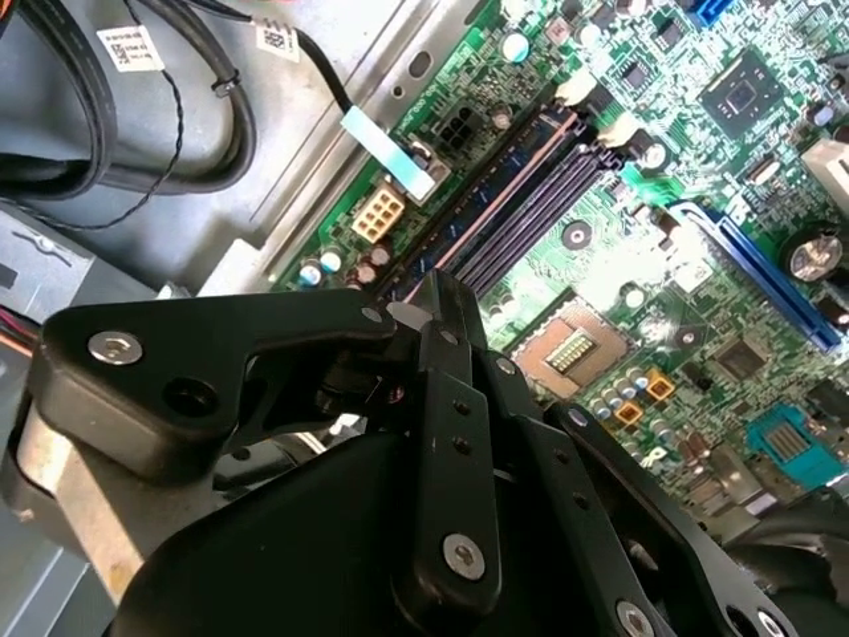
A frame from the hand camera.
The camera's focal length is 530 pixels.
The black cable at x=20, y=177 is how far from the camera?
around 17.2 cm
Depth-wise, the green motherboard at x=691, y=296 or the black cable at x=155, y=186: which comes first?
the black cable
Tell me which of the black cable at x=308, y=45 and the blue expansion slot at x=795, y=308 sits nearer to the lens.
the black cable
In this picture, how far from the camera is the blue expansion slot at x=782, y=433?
around 24.6 cm
